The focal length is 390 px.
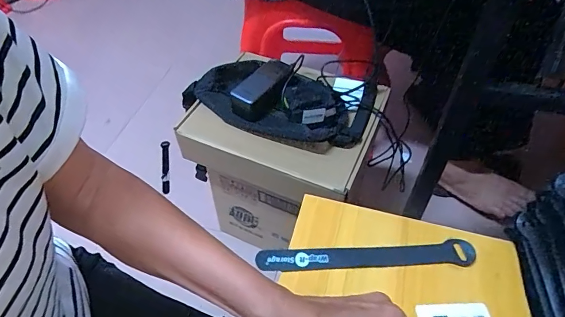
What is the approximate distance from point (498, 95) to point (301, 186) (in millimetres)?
423

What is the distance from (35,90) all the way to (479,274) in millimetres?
390

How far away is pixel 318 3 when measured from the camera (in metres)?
0.802

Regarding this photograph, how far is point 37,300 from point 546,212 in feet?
1.329

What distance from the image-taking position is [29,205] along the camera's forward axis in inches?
9.82

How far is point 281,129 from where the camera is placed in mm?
663

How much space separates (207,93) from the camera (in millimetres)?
718

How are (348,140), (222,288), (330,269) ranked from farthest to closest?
1. (348,140)
2. (330,269)
3. (222,288)

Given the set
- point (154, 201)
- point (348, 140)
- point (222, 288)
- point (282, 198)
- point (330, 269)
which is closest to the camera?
point (222, 288)

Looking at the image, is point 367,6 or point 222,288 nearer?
point 222,288

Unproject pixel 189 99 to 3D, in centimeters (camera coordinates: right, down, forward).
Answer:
(-18.0, -11.4, 73.0)

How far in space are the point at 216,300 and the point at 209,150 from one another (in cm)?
40.6

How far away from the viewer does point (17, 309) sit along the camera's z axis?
24.3cm

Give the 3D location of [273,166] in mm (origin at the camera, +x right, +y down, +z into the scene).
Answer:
(-15, 12, 628)

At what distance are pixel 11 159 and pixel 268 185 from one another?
47.5 centimetres

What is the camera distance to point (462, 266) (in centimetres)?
36.3

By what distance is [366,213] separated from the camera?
0.405m

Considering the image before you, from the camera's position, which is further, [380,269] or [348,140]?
[348,140]

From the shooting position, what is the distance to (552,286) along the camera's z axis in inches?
12.70

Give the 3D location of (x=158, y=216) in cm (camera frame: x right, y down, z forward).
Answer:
(-10.3, 4.8, 31.6)

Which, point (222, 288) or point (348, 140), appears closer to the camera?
point (222, 288)

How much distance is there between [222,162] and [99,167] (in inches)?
14.50

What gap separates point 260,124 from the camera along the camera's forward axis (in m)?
0.678
